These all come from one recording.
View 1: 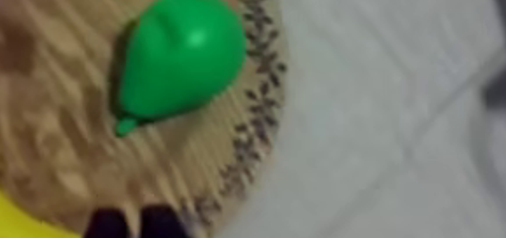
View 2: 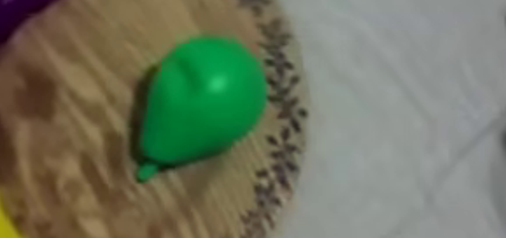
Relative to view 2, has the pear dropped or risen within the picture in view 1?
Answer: Risen
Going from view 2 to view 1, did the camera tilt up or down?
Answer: Down
